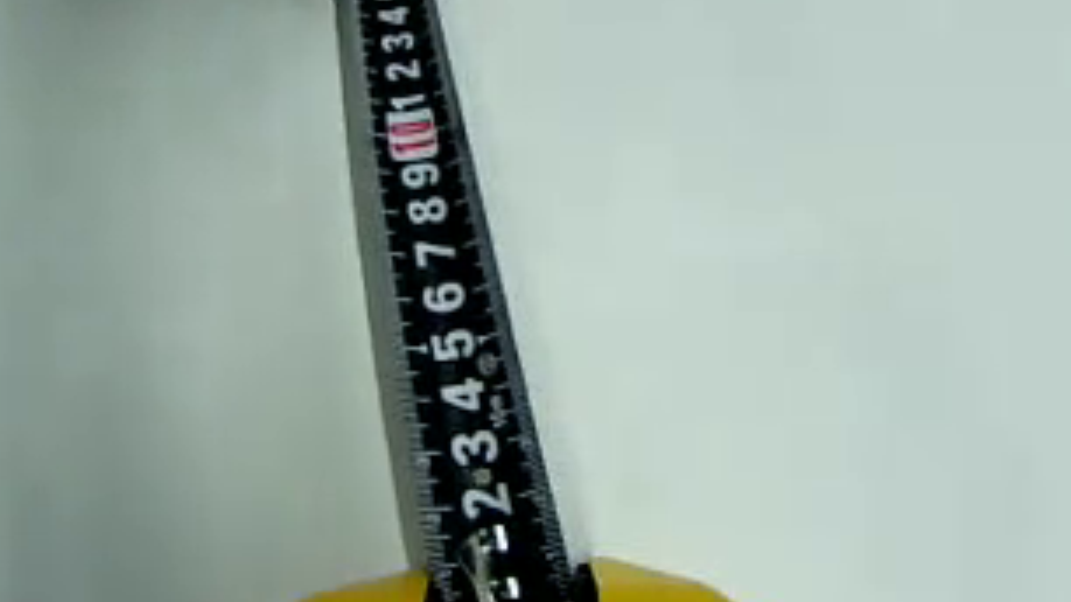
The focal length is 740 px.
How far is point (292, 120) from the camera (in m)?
0.180
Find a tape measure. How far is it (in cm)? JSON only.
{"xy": [470, 446], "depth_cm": 12.3}
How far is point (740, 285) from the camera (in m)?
0.157
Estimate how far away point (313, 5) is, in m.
0.202
